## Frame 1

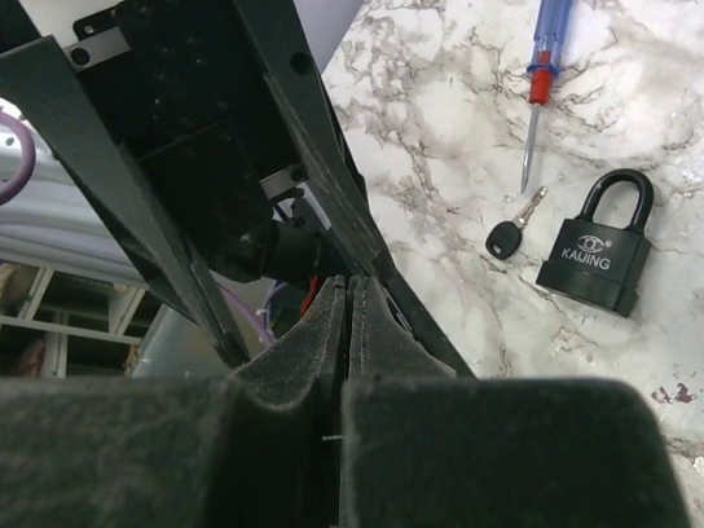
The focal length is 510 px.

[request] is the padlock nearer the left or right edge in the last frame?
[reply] right
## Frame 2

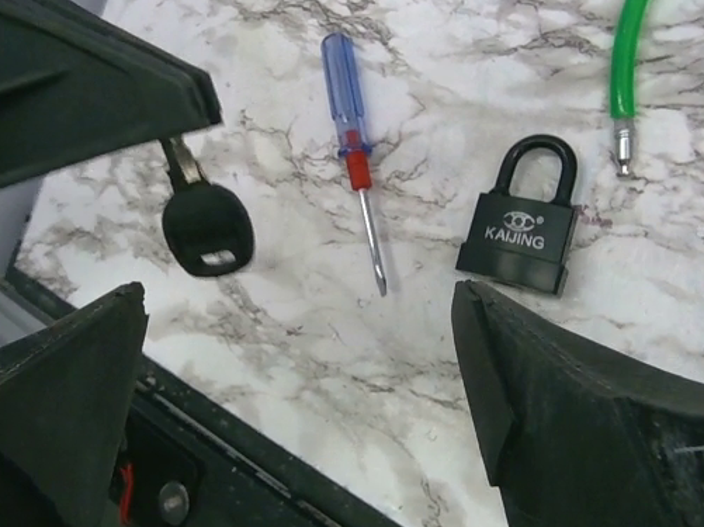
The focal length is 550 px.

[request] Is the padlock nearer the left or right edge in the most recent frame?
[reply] right
